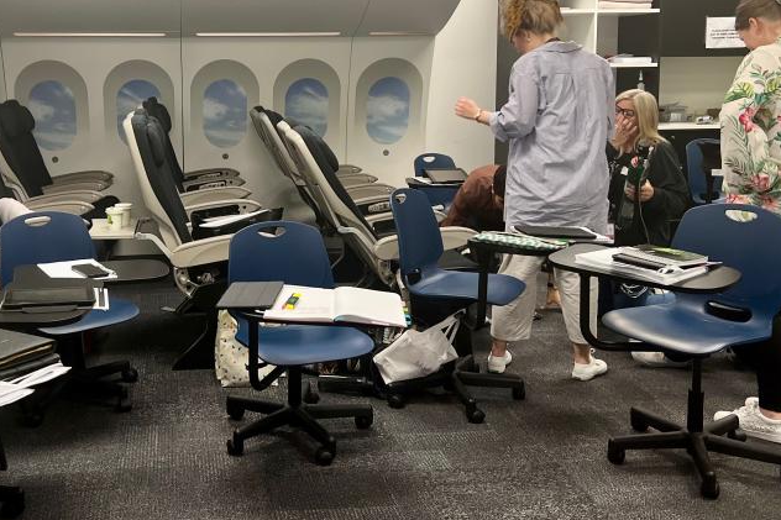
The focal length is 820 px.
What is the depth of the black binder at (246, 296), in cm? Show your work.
Edges: (216, 306), (284, 284)
Real span ≈ 23.7 cm
Span in the image = √((284 − 216)² + (306 − 284)²) = 71 px
Distance from the camera = focal length × real span ÷ span in the image = 820 × 23.7 ÷ 71 = 273.7 cm
